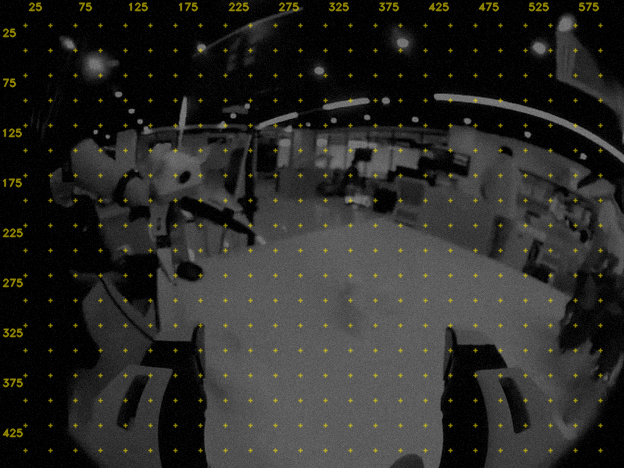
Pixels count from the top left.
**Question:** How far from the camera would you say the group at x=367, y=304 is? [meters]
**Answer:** 0.363 m from the camera.

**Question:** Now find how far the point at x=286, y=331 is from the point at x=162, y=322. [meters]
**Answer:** Close to 0.286 m.

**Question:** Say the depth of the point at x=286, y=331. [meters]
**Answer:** The point at x=286, y=331 sits about 0.383 m away.

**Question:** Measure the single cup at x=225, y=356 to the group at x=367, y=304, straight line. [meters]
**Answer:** roughly 0.257 m

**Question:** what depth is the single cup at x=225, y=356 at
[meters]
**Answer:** About 0.205 m from the camera.

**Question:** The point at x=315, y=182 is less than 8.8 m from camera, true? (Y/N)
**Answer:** Y

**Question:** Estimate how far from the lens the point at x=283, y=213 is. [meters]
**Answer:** Somewhere near 4.140 m.

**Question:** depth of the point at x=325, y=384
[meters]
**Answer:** Somewhere near 0.273 m.

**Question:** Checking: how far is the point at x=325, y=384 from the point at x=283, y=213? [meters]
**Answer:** Roughly 4.018 m.

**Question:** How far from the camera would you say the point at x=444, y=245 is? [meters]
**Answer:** Around 0.918 m.

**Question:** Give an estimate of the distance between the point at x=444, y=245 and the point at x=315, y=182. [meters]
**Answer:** Somewhere around 4.693 m.

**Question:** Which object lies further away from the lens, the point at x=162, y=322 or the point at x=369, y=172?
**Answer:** The farther one is the point at x=369, y=172.

